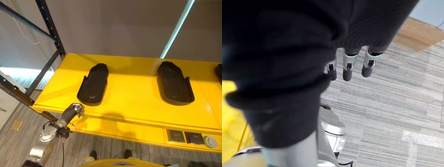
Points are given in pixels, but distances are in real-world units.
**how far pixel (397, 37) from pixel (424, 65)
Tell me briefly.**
Between pixel (397, 37) and pixel (424, 65), the distance is 10.5 in.

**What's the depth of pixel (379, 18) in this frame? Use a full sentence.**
In this image, the depth of pixel (379, 18) is roughly 2.5 in.

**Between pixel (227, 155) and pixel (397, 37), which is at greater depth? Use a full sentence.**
Of pixel (227, 155) and pixel (397, 37), the more remote from the camera is pixel (397, 37).

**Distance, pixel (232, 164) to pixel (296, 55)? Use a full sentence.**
Pixel (296, 55) lies at a distance from pixel (232, 164) of about 4.2 in.

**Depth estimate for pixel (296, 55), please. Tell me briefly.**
From the lens, pixel (296, 55) is about 2.0 in away.

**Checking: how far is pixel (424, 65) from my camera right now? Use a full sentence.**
In this image, the depth of pixel (424, 65) is roughly 31.0 in.

